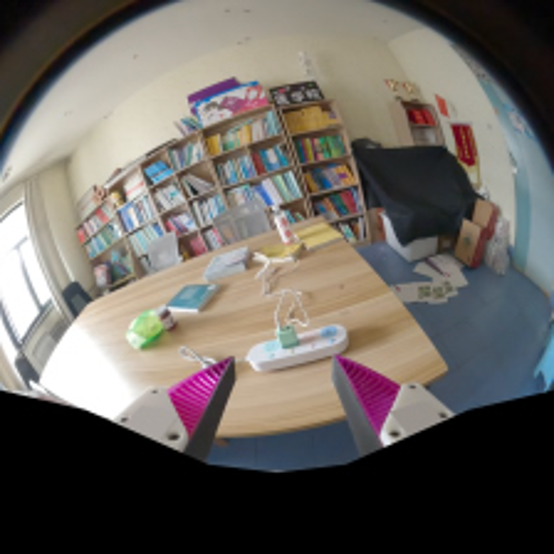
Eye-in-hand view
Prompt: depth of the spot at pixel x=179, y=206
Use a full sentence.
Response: Seen from the camera, the spot at pixel x=179, y=206 lies at a depth of 223.4 cm.

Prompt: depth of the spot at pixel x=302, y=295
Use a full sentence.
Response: Seen from the camera, the spot at pixel x=302, y=295 lies at a depth of 68.8 cm.

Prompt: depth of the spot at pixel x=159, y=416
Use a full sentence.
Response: Seen from the camera, the spot at pixel x=159, y=416 lies at a depth of 7.0 cm.

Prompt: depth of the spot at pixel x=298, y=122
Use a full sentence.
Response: Seen from the camera, the spot at pixel x=298, y=122 lies at a depth of 181.3 cm.

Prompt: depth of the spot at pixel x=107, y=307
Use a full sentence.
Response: Seen from the camera, the spot at pixel x=107, y=307 lies at a depth of 128.5 cm.

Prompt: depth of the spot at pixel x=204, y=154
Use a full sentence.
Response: Seen from the camera, the spot at pixel x=204, y=154 lies at a depth of 191.1 cm.

